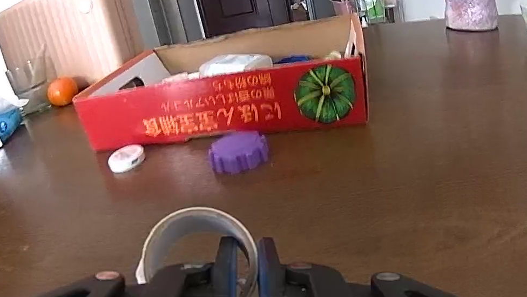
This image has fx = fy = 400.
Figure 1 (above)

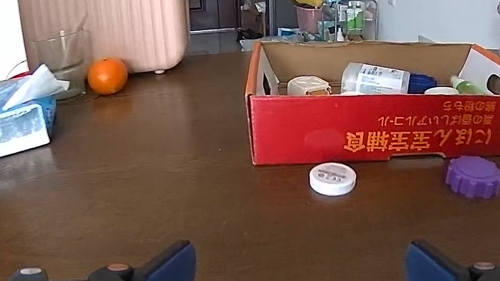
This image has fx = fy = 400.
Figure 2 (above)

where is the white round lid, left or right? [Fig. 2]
Right.
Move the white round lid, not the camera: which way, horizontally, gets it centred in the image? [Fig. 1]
Right.
